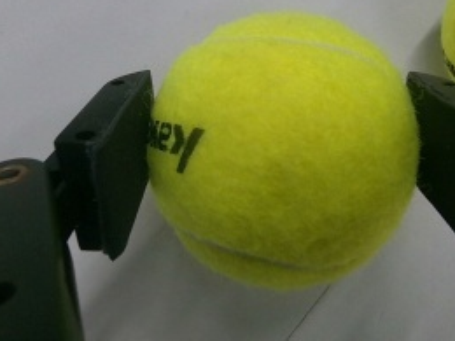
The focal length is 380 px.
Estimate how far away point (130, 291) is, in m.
0.114
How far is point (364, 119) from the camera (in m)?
0.082
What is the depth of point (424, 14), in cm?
15.1
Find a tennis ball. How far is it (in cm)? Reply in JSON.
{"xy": [282, 142], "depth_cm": 7.8}
